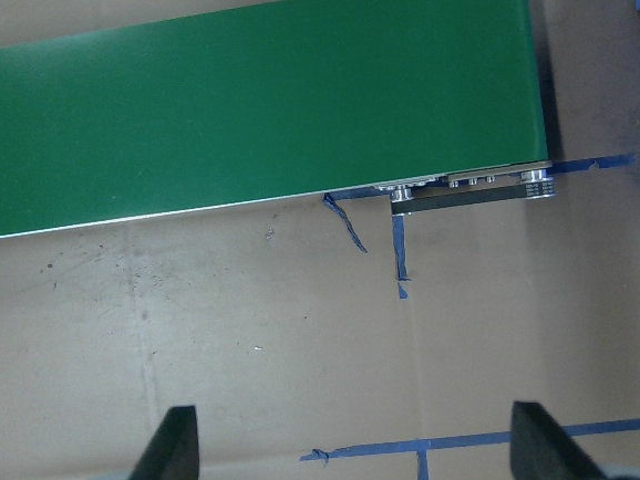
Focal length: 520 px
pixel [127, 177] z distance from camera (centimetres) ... 40.7
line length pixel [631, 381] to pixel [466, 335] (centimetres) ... 15.4
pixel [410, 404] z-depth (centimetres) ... 48.0
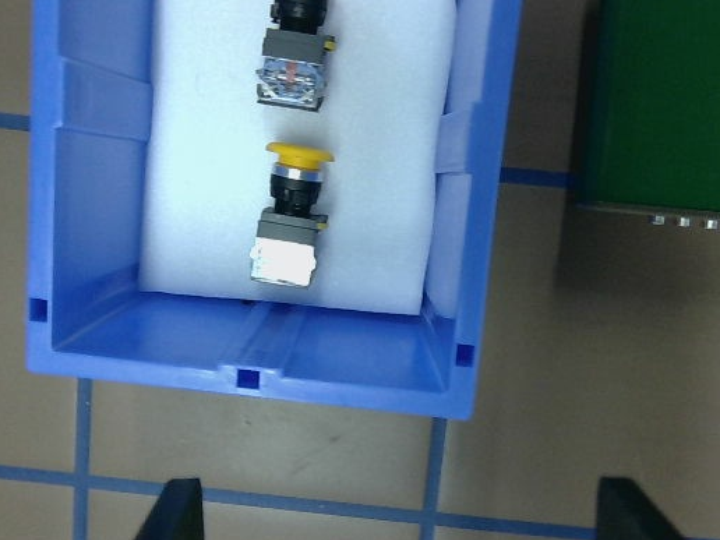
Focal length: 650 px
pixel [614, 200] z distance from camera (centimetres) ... 34.5
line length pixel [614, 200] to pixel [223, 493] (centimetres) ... 31.7
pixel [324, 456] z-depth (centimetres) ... 44.6
